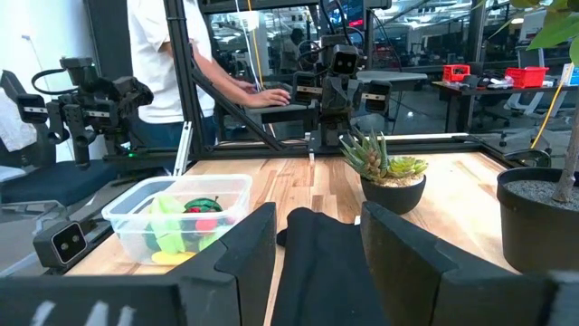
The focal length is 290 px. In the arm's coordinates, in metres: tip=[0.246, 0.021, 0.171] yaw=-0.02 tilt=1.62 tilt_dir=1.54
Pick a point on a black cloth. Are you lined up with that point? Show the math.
Black cloth: at (327, 291)
Where the gripper would land if lowered straight down: below the picture
Gap right in the picture ~ 0.016 m
Gap up in the picture ~ 0.155 m
Picture right, in the arm's axes = (cos(yaw), sin(yaw)) = (cos(-0.02), sin(-0.02)) = (1.000, -0.020)
Picture up, in the arm's axes = (-sin(yaw), cos(yaw)) = (0.020, 1.000)
Move = gap right * picture right + gap up * picture up = 0.016 * (1.000, -0.020) + 0.155 * (0.020, 1.000) = (0.019, 0.155) m
Target = tip + move = (0.246, 0.021) + (0.019, 0.155) = (0.265, 0.176) m
Distance to move = sqrt(0.019**2 + 0.155**2) = 0.156 m
Lined up (within 0.02 m)? 0.156 >= 0.02, so no
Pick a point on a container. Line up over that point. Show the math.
Container: at (129, 216)
Where the gripper would land if lowered straight down: below the picture
Gap right in the picture ~ -0.206 m
Gap up in the picture ~ 0.204 m
Picture right, in the arm's axes = (cos(yaw), sin(yaw)) = (cos(-0.02), sin(-0.02)) = (1.000, -0.020)
Picture up, in the arm's axes = (-sin(yaw), cos(yaw)) = (0.020, 1.000)
Move = gap right * picture right + gap up * picture up = -0.206 * (1.000, -0.020) + 0.204 * (0.020, 1.000) = (-0.202, 0.208) m
Target = tip + move = (0.246, 0.021) + (-0.202, 0.208) = (0.044, 0.229) m
Distance to move = sqrt((-0.202)**2 + 0.208**2) = 0.290 m
Lined up to begin with (within 0.02 m)? 0.290 >= 0.02, so no
